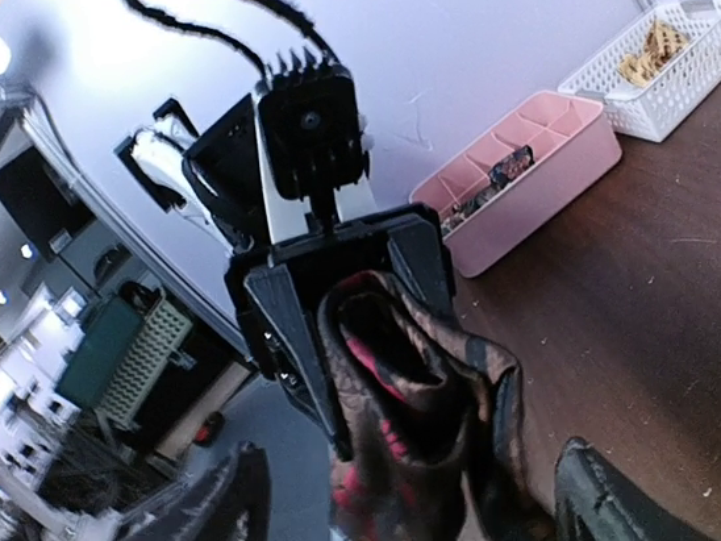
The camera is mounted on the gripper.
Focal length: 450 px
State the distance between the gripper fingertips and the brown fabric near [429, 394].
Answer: The distance separating the brown fabric from the fingertips is 0.8 inches.
